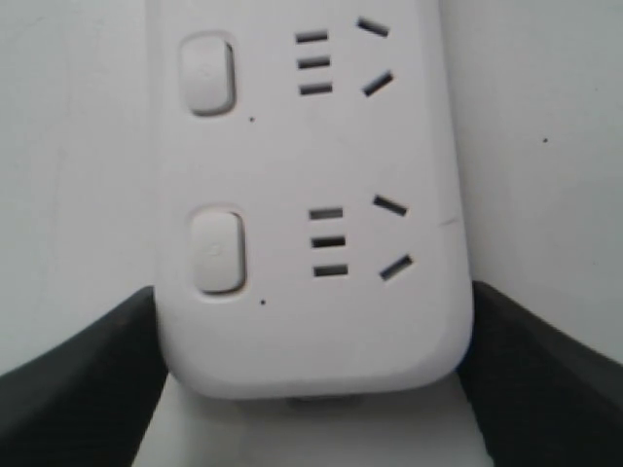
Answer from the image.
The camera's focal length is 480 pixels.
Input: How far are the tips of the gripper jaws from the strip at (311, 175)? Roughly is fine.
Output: The gap from the gripper tips to the strip at (311, 175) is around 4 cm.
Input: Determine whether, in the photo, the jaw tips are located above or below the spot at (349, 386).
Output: The jaw tips appear above the spot at (349, 386) in the photo.
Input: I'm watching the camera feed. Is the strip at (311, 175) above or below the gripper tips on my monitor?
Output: In the image, the strip at (311, 175) is above the gripper tips.
